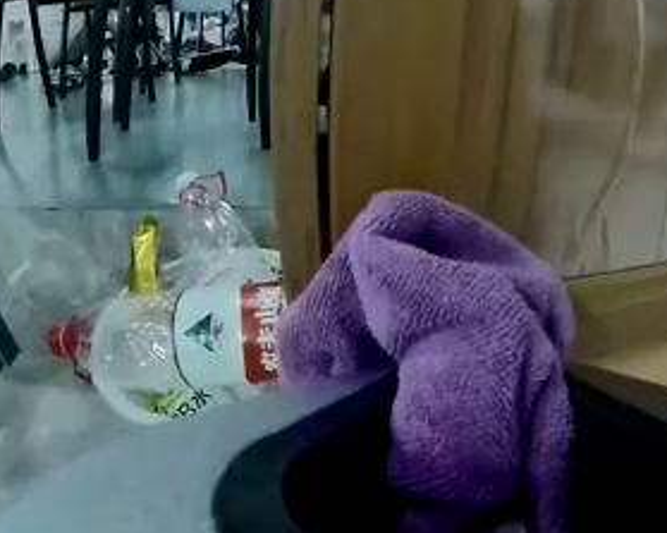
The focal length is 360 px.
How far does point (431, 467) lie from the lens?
0.239 feet

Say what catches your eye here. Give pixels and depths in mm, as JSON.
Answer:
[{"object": "cabinet doors", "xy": [665, 72], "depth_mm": 81}, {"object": "plastic bottle", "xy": [175, 335], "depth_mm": 305}, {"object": "purple cloth", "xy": [453, 383], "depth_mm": 68}]

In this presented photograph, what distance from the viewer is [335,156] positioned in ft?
0.312

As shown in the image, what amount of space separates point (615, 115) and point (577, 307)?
0.275 feet

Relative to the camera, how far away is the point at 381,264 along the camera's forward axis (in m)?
0.073

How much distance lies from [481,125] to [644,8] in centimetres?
7.6

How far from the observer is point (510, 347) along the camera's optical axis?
7.0cm

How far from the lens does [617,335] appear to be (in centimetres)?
14.1

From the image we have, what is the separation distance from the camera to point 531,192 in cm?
10.8

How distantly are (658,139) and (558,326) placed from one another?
9.3 centimetres

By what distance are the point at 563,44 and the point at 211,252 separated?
441 mm

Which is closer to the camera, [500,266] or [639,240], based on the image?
[500,266]

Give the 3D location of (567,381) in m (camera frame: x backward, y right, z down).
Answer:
(-0.076, 0.054, 0.031)

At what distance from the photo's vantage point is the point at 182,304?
0.313 m

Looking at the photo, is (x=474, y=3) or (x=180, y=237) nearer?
(x=474, y=3)

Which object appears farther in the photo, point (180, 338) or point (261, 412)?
point (180, 338)

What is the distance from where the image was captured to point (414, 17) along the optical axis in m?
0.075

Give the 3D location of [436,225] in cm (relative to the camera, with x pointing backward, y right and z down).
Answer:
(-8.8, 2.5, -1.0)
